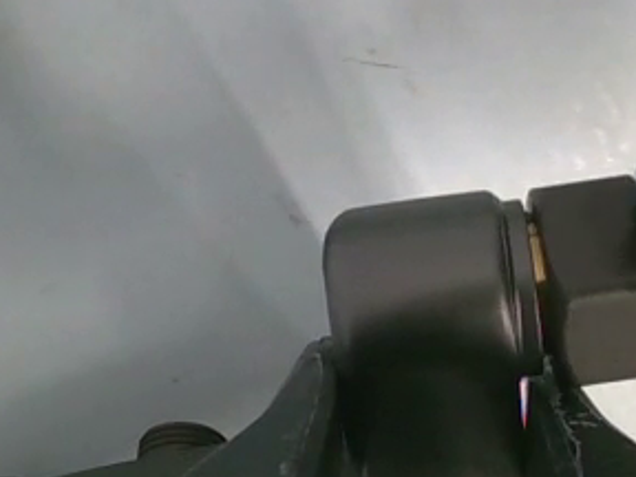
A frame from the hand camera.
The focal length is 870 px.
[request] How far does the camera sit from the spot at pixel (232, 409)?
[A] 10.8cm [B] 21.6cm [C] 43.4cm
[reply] B
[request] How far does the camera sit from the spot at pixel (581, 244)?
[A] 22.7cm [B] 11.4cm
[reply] B
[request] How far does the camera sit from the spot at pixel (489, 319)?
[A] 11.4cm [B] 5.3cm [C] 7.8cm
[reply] A
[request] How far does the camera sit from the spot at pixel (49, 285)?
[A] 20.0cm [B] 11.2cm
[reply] A
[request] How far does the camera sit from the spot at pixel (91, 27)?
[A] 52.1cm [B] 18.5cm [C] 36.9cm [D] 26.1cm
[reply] B
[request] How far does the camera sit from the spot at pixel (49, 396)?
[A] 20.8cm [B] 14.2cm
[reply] A
